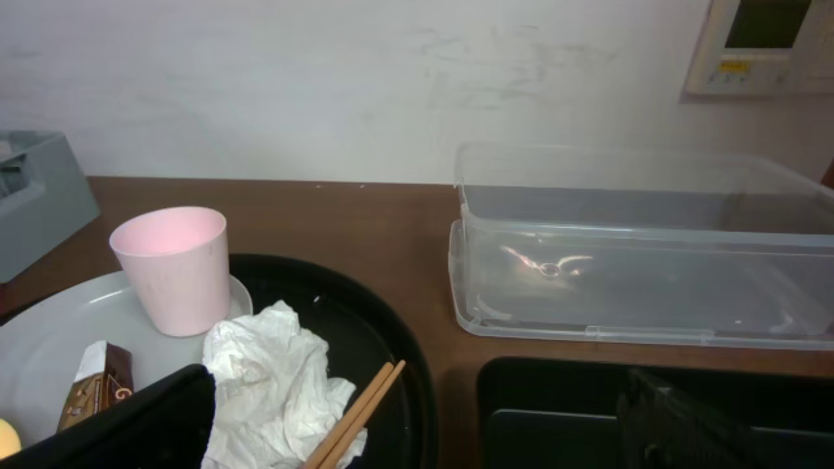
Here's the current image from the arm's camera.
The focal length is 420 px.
Q: If a wipe transition reveals the image starting from the left edge, is the gripper revealed after or before the pink cup?
A: after
Q: Suppose another picture is butted against this photo's left edge. Is the pink cup nearer that shared border than the opposite edge?
A: yes
Q: Would it be wrong to say the part of the plate seen at [94, 313] is in the right half of the picture?
A: yes
